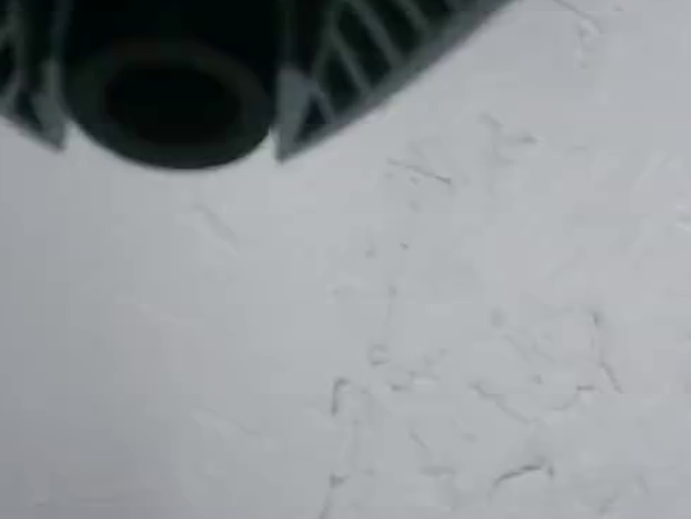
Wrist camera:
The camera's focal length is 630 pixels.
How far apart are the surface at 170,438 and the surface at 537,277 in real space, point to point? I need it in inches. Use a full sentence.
The estimated distance from the surface at 537,277 to the surface at 170,438 is 5.7 in.
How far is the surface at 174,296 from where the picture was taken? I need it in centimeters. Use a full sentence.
Relative to the camera, the surface at 174,296 sits at a depth of 23.1 cm.
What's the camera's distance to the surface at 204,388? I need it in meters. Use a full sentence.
The camera is separated from the surface at 204,388 by 0.232 m.
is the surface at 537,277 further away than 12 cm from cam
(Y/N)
Y
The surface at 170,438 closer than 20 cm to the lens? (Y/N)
N
